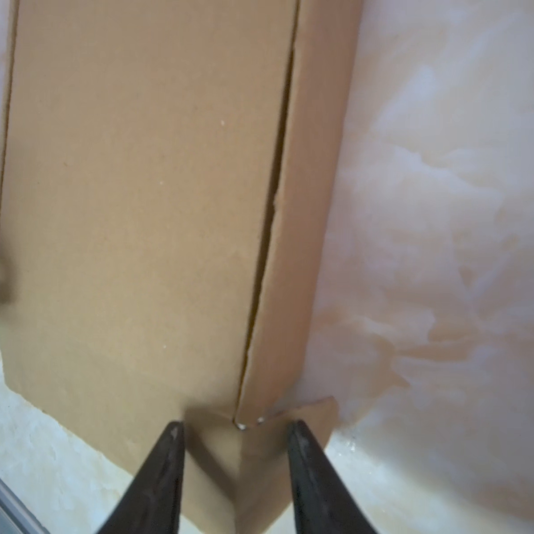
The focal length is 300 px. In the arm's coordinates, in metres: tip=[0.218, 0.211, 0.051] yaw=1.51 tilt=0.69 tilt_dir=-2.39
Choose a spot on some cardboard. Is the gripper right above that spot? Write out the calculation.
Cardboard: pixel (178, 110)
Where the gripper would land: (230, 439)
Error right in the picture ~ -0.014 m
Error up in the picture ~ 0.097 m
Picture right, in the arm's axes = (cos(yaw), sin(yaw)) = (cos(1.51), sin(1.51)) = (0.061, 0.998)
Picture up, in the arm's axes = (-sin(yaw), cos(yaw)) = (-0.998, 0.061)
Move = error right * picture right + error up * picture up = -0.014 * (0.061, 0.998) + 0.097 * (-0.998, 0.061) = (-0.098, -0.008) m
Target = tip + move = (0.218, 0.211) + (-0.098, -0.008) = (0.120, 0.203) m
Length of the move = sqrt((-0.098)**2 + (-0.008)**2) = 0.098 m
Lined up (within 0.02 m)? 0.098 >= 0.02, so no
